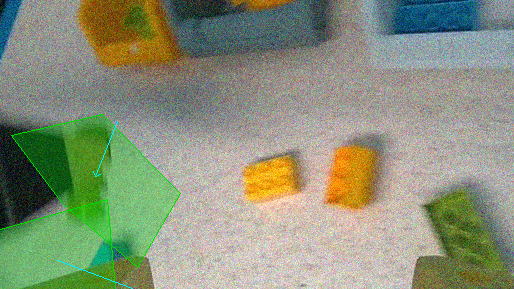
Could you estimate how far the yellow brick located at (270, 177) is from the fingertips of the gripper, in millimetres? 269 millimetres
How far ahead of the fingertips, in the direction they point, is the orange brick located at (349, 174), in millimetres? 200 millimetres
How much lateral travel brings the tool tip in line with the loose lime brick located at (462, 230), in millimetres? 124 millimetres to the right
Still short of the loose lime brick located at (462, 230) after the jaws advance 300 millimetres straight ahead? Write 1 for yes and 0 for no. 0
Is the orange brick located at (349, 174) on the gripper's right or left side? right
